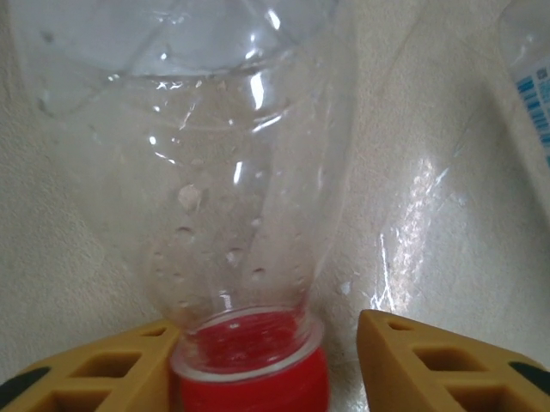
Find the depth of the spot at pixel column 523, row 93. [centimeters] Use a full sentence.
Judging by eye, the spot at pixel column 523, row 93 is 10.2cm from the camera.
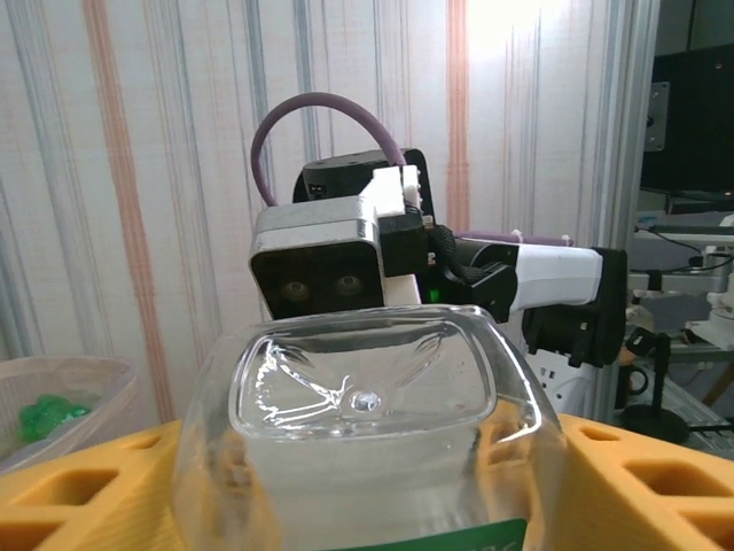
Find the depth of the spot at pixel column 593, row 66. [centimeters] Use a full sentence.
Judging by eye, the spot at pixel column 593, row 66 is 66.5cm from the camera.
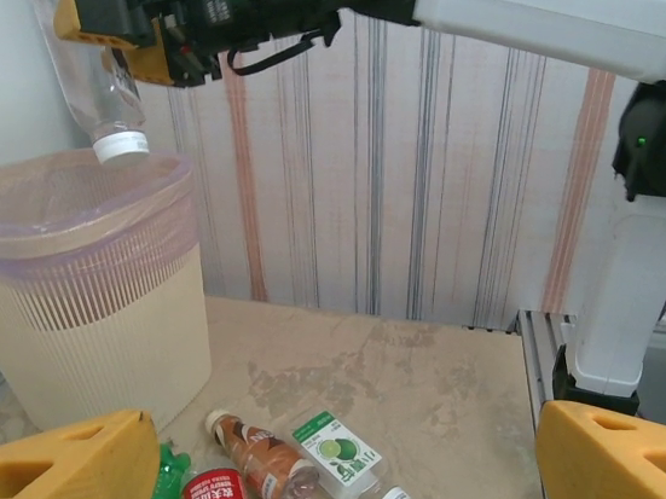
Find the depth of the spot at pixel column 313, row 350. [centimeters] Use a full sentence.
Judging by eye, the spot at pixel column 313, row 350 is 71.6cm from the camera.
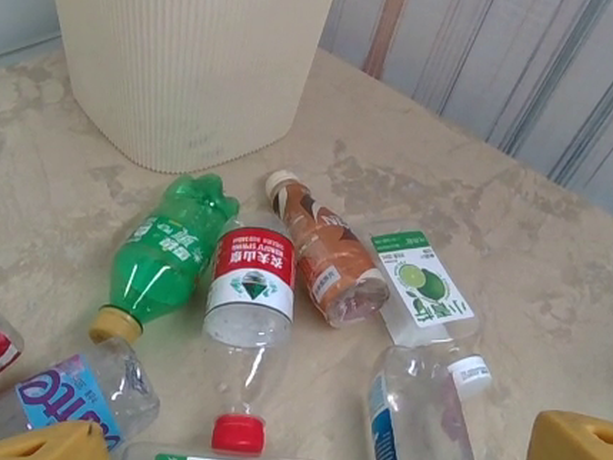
Find the depth of the spot at pixel column 342, row 255. [centimeters] Use a full sentence.
Judging by eye, the spot at pixel column 342, row 255 is 41.8cm from the camera.
